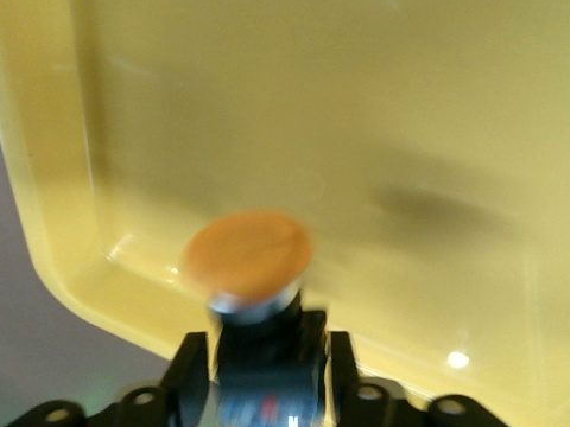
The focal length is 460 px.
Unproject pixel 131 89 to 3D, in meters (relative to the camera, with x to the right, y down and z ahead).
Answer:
(-0.067, -0.054, 0.198)

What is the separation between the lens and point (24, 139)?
0.667 ft

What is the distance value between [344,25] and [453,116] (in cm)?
4.9

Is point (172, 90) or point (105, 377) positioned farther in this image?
point (105, 377)

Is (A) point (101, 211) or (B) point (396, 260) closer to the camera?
(B) point (396, 260)

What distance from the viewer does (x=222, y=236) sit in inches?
5.53

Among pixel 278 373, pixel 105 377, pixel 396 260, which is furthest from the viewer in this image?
pixel 105 377

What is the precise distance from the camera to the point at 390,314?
0.223 metres

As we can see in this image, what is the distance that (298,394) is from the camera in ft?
0.479

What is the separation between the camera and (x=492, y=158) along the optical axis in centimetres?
16.0

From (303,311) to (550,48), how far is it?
113 mm

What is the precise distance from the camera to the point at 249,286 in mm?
127

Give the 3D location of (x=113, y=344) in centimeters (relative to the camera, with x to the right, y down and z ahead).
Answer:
(-12.4, 9.5, 34.1)

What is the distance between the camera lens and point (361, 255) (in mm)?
206

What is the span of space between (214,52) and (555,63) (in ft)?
0.385

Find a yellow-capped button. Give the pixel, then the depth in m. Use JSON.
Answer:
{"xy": [249, 259], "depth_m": 0.133}

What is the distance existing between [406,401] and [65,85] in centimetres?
18.4

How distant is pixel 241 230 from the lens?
0.141m
